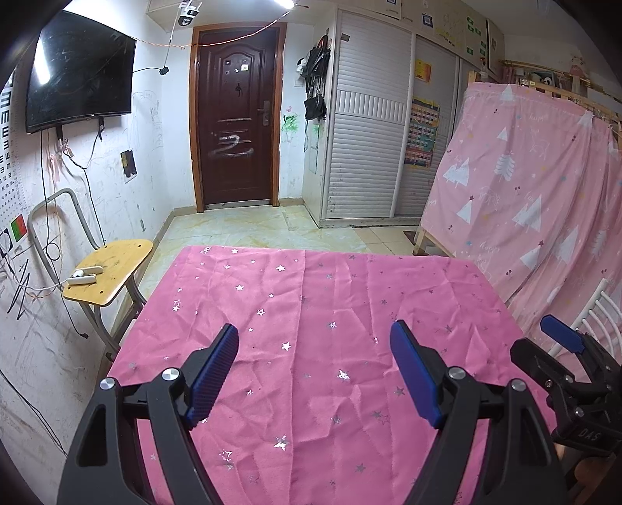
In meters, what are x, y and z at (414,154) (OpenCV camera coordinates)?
(0.976, -1.067, 1.973)

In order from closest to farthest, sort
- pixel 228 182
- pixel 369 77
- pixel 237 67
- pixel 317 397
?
pixel 317 397
pixel 369 77
pixel 237 67
pixel 228 182

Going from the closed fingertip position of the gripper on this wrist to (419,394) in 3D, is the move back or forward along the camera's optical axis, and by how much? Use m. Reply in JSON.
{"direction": "back", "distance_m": 0.058}

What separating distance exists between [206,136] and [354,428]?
2539mm

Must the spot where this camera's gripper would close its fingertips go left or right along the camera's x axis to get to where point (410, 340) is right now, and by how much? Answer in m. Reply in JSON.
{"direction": "right", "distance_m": 0.043}

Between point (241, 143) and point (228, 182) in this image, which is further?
point (228, 182)

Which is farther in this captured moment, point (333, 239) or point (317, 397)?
point (333, 239)

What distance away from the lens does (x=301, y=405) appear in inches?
7.70

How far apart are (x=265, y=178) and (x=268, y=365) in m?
2.436

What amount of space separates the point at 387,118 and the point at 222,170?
5.484ft

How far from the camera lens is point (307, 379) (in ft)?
0.722

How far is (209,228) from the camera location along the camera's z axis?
2.050m

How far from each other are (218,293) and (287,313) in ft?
0.338

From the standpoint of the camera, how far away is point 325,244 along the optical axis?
6.366 ft

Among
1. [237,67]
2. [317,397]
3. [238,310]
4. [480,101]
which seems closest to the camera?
[317,397]

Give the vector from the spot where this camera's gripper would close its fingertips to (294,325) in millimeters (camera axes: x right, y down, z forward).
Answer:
(-21, 38, 150)

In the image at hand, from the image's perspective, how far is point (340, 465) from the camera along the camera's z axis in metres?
0.146

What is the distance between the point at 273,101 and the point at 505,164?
2049 millimetres

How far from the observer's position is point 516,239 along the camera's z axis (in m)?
0.993

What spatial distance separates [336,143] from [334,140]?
0.112 ft

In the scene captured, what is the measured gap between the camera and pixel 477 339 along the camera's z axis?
0.866 feet

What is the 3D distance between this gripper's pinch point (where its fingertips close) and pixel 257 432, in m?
0.128

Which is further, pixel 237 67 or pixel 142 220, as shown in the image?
pixel 237 67

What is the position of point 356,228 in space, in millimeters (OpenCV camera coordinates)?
(408, -336, 2196)

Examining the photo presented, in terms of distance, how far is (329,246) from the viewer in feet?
6.293

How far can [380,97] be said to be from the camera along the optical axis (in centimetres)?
156.4

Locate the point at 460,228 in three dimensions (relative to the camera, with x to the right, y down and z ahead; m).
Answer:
(0.990, -0.244, 1.369)
